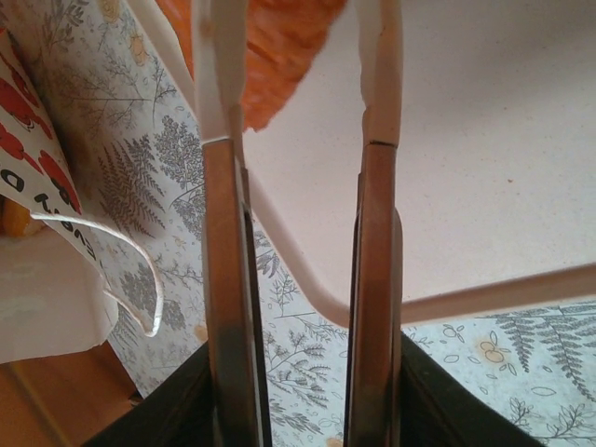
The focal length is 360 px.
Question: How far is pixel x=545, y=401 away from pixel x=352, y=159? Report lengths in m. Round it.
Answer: The actual distance between pixel x=545, y=401 and pixel x=352, y=159 is close to 0.16 m.

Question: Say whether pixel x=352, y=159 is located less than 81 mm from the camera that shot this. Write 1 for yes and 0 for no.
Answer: 0

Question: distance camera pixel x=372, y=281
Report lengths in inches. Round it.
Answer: The z-distance from the camera to pixel x=372, y=281 is 3 in.

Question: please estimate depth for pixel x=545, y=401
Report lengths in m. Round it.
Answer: Relative to the camera, pixel x=545, y=401 sits at a depth of 0.18 m.

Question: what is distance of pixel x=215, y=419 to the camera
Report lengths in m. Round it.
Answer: Pixel x=215, y=419 sits 0.07 m from the camera.

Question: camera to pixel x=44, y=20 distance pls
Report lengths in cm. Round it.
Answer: Pixel x=44, y=20 lies at roughly 31 cm from the camera.

